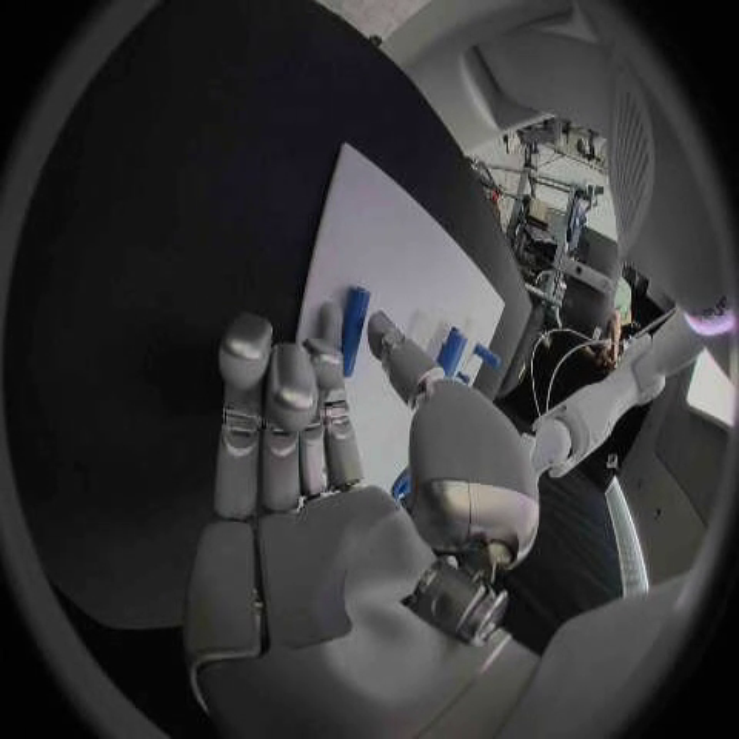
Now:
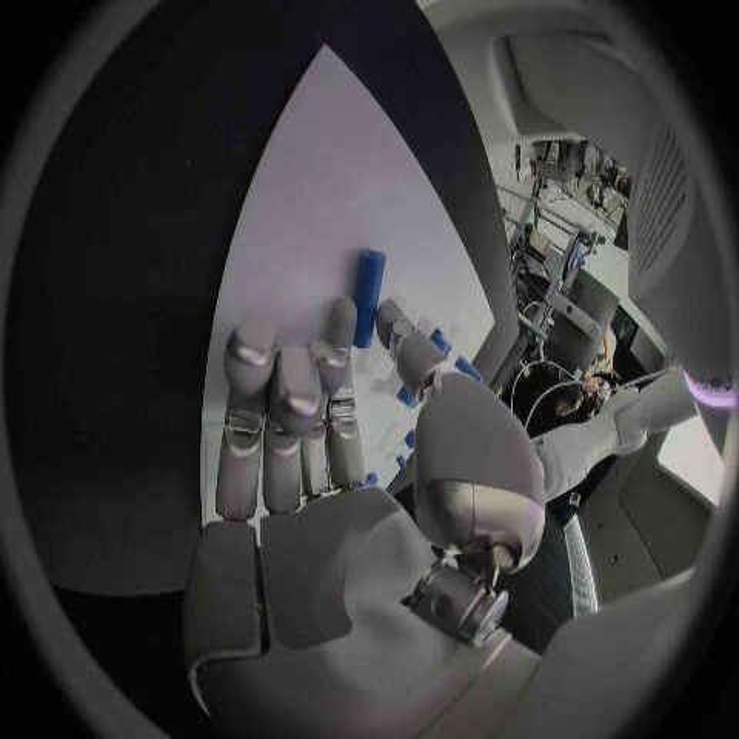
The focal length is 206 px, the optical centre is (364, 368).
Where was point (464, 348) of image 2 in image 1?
[479, 336]
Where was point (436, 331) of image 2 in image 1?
[452, 328]
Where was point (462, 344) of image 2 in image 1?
[477, 332]
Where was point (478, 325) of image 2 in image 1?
[489, 312]
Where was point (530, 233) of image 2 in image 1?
[528, 203]
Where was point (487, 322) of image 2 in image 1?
[497, 306]
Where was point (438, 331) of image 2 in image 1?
[453, 328]
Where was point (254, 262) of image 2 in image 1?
[314, 309]
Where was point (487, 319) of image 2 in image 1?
[497, 304]
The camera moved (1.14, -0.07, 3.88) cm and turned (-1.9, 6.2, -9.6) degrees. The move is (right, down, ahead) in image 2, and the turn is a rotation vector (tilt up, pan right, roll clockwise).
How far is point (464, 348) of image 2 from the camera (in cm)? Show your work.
Same point in image 1: (479, 336)
Lens distortion: too large to triangulate
Depth ≈ 28.1 cm
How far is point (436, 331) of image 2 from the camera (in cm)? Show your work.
Same point in image 1: (452, 328)
Lens distortion: small
With the camera's turn undone = (452, 328) rotated by (1.9, -6.2, 9.6) degrees = (433, 336)
Disparity in y = 336 − 331 = 5 px, too small to triangulate
Depth ≈ 17.3 cm
